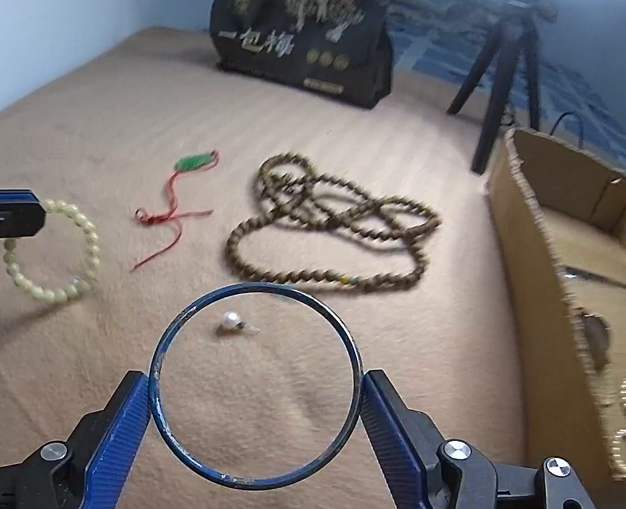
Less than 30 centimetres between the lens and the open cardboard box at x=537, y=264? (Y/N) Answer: Y.
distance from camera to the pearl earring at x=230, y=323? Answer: About 18.2 centimetres.
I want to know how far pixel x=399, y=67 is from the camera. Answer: About 55.9 centimetres.
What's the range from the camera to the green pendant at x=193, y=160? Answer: About 28.5 centimetres.
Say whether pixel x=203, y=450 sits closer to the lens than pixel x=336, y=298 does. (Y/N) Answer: Y.
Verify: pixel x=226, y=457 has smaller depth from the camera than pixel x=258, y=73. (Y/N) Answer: Y.
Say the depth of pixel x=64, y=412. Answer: About 13.9 centimetres.
